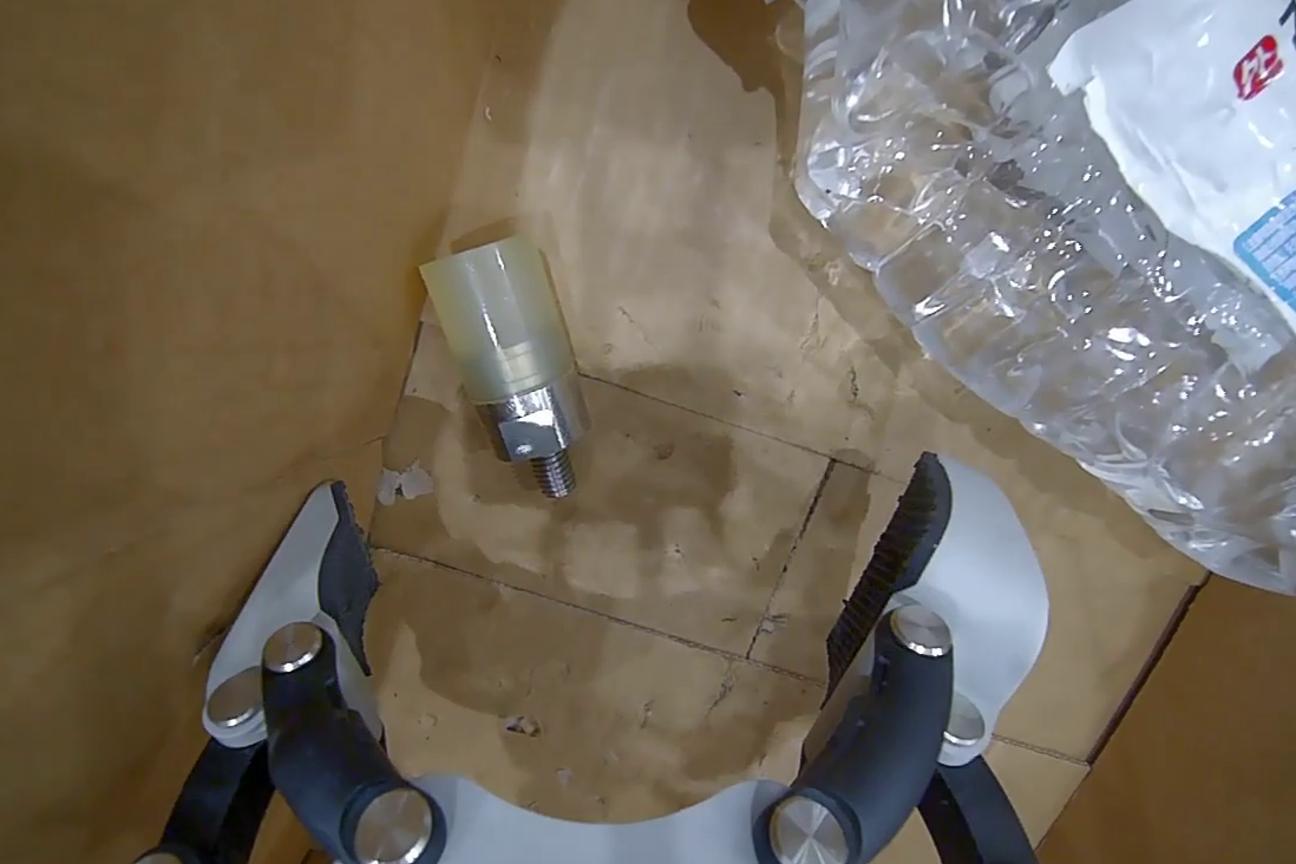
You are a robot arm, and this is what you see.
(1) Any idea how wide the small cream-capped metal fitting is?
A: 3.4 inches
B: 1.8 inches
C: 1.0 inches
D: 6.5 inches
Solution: C
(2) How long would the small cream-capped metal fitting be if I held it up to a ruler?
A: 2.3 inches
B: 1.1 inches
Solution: A
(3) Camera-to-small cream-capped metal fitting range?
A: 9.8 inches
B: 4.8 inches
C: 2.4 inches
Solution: B
